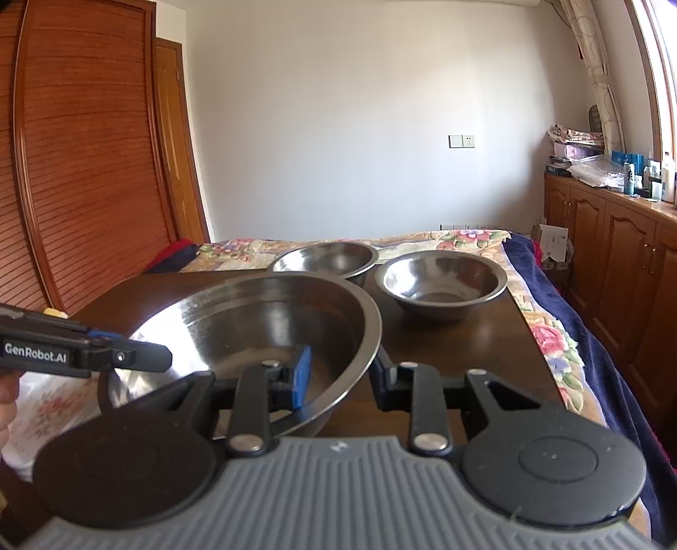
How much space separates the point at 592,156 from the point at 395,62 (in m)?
1.30

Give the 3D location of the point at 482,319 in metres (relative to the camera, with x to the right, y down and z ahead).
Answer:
(0.129, 0.037, 0.265)

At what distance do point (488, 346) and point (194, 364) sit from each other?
0.714ft

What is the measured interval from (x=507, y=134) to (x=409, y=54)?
787 mm

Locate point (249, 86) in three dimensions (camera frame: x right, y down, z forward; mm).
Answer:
(-643, -1317, 1763)

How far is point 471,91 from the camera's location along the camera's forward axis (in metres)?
1.53

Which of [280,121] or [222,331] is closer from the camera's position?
[222,331]

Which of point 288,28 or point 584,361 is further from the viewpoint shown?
point 288,28

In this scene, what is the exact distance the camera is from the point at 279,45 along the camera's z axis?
5.262 feet

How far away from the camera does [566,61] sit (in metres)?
1.24

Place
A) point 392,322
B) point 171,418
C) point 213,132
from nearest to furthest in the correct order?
point 171,418 → point 392,322 → point 213,132

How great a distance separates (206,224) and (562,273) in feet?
7.88

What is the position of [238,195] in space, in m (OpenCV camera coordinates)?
(-0.764, -0.608, 2.119)

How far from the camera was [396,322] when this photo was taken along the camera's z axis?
0.921 ft

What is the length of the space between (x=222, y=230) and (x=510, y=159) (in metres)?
2.11

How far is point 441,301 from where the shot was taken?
11.85 inches

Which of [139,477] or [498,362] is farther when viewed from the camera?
[498,362]

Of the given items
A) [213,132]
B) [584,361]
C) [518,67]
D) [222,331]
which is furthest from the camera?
[213,132]

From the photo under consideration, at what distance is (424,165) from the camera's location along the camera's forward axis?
1800 millimetres

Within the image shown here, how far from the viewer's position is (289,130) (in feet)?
6.10

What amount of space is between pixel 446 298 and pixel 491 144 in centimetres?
179.3

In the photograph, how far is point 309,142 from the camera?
1.87 meters

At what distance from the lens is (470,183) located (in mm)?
1782
